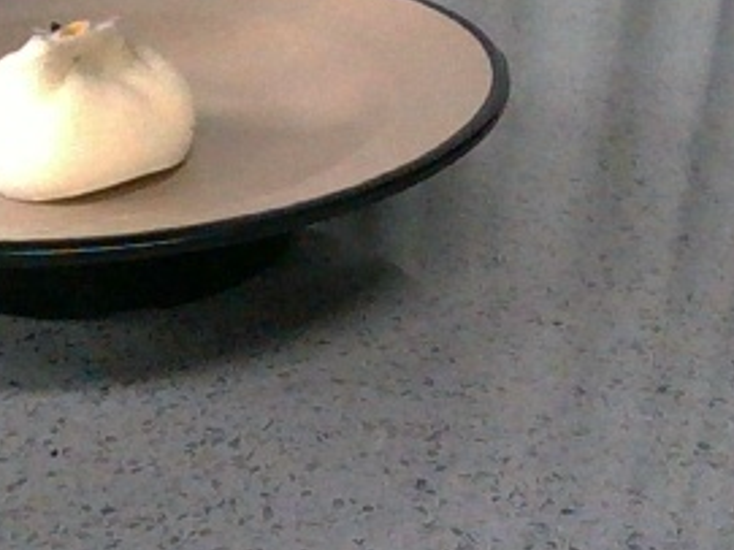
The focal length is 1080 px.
Q1. From this vantage point, how far off is pixel (624, 134)? In inches, please.
A1. 15.3 in.

Q2. Say whether pixel (242, 180) is located less than 5 in from the camera that shot this.
A2. Nope.

Q3. Which is farther from the spot the photo was taken from, pixel (245, 55) or pixel (293, 369)?
A3. Pixel (245, 55).

Q4. Which one is deeper in the image, pixel (461, 545) or pixel (380, 380)?
A4. Pixel (380, 380).

Q5. Is pixel (231, 456) more distant from the camera than 6 in?
A5. Yep.

